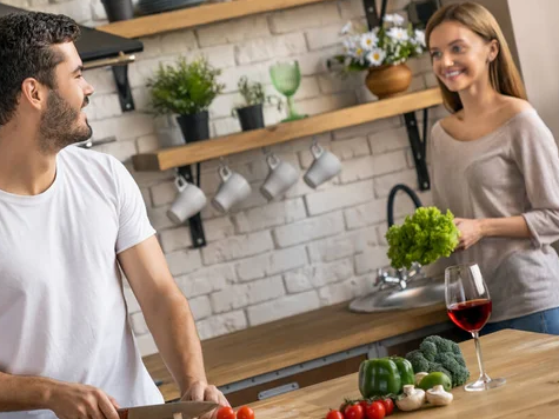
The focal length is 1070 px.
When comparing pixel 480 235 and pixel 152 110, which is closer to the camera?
pixel 480 235

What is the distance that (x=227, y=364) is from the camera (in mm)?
3496

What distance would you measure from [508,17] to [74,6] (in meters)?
1.63

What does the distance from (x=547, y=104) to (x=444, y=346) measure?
2.14 meters

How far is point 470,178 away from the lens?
3.35m

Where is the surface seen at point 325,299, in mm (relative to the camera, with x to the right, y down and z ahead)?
(184, 361, 4298)

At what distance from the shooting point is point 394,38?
13.2ft

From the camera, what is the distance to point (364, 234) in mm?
4343

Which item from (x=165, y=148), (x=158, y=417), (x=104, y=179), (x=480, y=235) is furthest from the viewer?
(x=165, y=148)

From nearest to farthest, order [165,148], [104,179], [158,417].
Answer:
1. [158,417]
2. [104,179]
3. [165,148]

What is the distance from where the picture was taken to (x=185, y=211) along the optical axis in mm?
3909

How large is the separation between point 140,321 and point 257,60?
1.11 meters

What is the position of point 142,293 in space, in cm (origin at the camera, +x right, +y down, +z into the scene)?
(-33, 20, 255)

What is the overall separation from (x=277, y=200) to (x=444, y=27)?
1119 millimetres

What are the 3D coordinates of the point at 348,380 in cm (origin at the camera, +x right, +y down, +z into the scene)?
(16, 38, 241)

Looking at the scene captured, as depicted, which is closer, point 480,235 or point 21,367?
point 21,367

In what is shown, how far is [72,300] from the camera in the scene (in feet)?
7.80

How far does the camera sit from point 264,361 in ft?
11.3

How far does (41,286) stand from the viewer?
2.33m

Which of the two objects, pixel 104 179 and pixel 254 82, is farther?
pixel 254 82

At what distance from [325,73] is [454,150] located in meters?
1.02

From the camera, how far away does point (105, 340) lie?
95.2 inches

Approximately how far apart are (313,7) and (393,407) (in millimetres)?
2503
